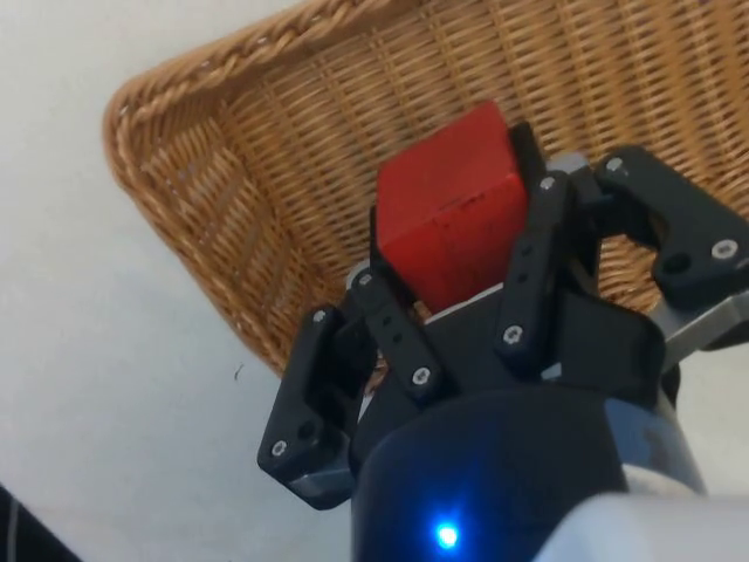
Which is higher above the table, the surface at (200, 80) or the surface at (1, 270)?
The surface at (200, 80).
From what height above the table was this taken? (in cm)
32.9 centimetres.
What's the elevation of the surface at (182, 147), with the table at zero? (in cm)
3.8 centimetres.
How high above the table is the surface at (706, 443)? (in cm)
0.0 centimetres.
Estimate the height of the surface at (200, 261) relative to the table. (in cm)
6.3 centimetres.
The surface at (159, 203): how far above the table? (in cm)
6.4 centimetres.
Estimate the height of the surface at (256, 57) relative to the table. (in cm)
6.3 centimetres.
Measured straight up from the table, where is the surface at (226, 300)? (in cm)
6.2 centimetres.
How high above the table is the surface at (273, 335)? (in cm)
5.4 centimetres.
